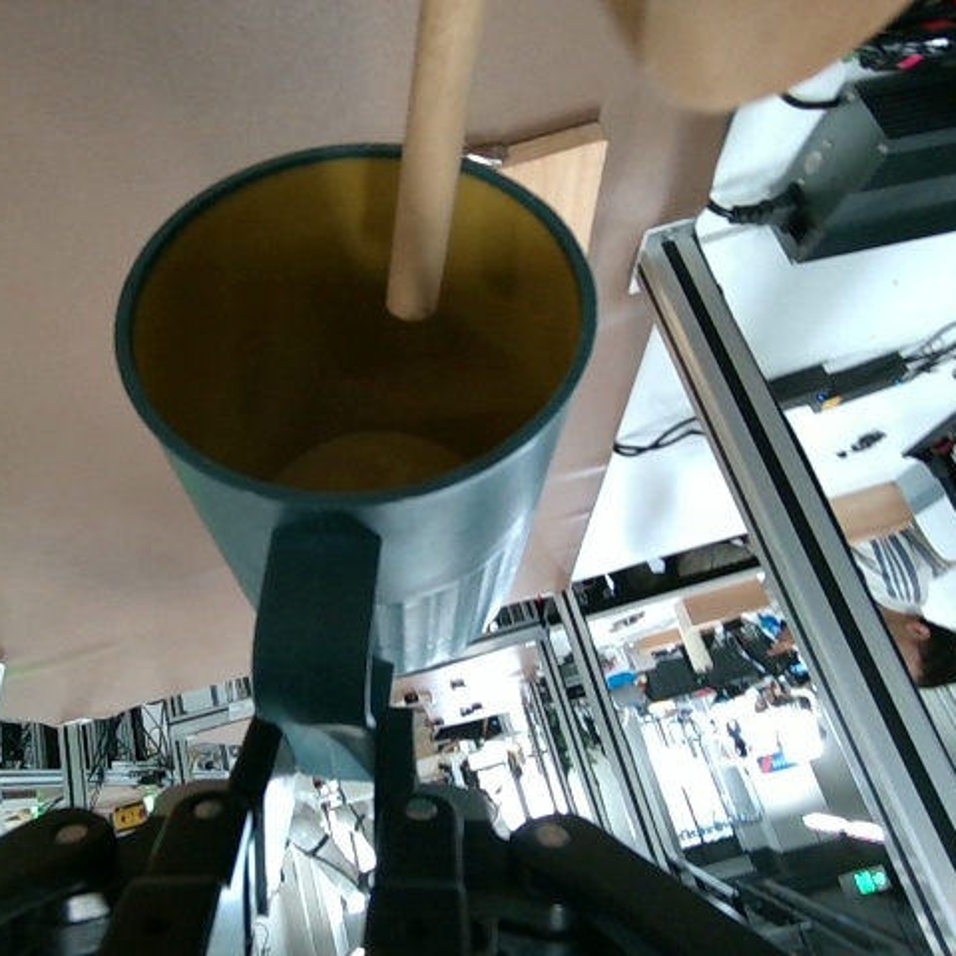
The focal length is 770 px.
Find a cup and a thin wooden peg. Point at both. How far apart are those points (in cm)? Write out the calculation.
Cup: pixel (395, 528), depth ≈ 11.6 cm
Thin wooden peg: pixel (425, 180), depth ≈ 12.7 cm
Offset in the image plane ≈ 5.7 cm
Depth offset = 12.7 - 11.6 = 1.1 cm
Distance = √(offset in the image plane² + depth offset²) = √(5.7² + 1.1²) = 5.8 cm
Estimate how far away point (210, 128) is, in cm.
40.0
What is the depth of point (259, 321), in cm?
16.2
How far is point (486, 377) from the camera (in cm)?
16.9
